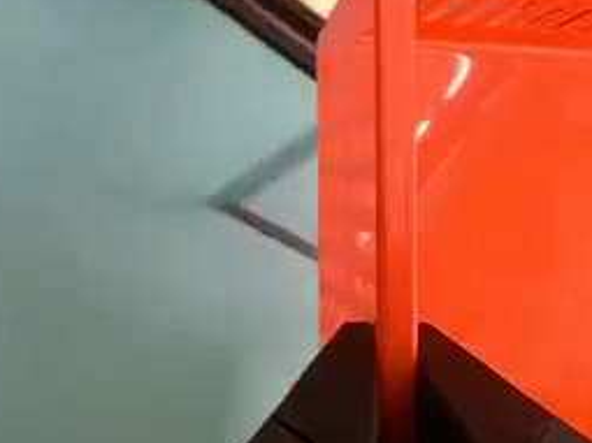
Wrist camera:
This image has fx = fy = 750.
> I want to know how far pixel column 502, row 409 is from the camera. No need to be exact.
8 cm
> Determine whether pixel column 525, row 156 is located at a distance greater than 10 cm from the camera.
yes
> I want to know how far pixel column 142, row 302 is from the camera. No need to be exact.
43 cm
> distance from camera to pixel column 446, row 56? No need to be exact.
19 cm
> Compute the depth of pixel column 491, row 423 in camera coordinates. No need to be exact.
7 cm
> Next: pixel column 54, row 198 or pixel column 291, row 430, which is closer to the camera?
pixel column 291, row 430
